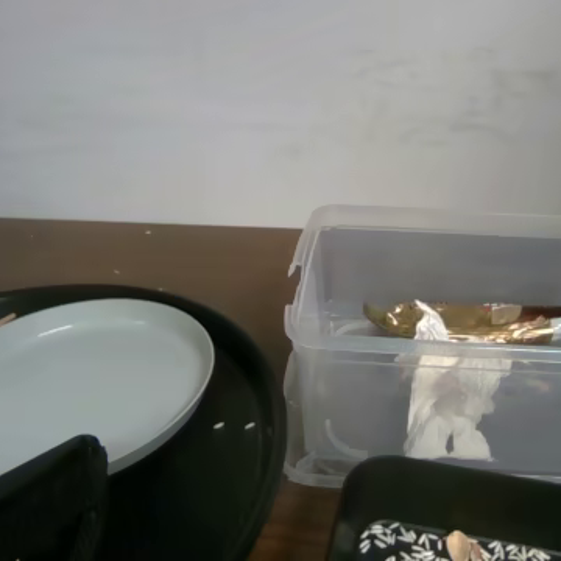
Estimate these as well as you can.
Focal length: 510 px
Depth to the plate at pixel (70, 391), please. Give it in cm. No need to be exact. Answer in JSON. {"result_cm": 35}
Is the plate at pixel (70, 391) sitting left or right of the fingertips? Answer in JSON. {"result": "left"}
